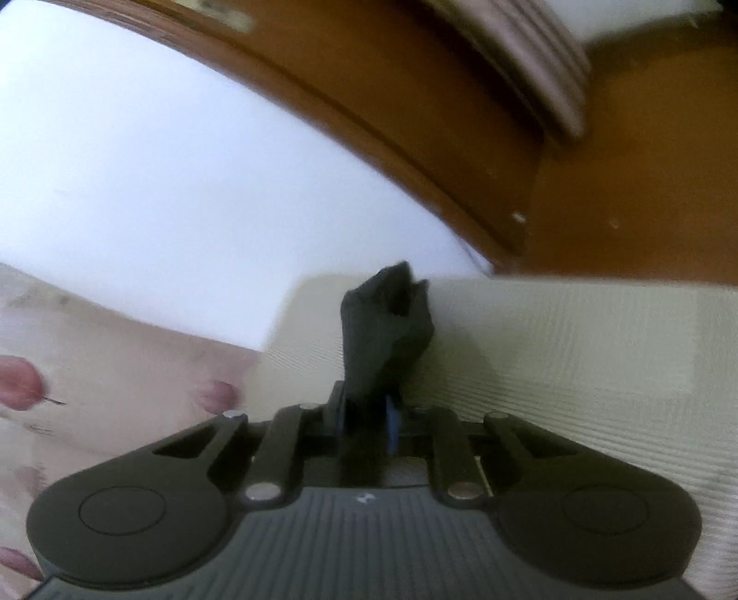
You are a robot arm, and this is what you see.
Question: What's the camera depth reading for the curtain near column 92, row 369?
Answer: 0.416 m

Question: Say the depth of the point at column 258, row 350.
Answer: 0.589 m

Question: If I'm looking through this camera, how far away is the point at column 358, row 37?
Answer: 0.620 m

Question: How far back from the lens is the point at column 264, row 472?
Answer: 0.061 m

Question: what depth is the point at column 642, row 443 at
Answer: 0.096 m

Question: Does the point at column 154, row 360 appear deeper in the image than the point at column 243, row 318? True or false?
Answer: False

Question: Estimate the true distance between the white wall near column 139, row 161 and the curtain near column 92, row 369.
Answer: 0.358 m

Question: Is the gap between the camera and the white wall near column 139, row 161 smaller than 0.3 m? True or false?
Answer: False

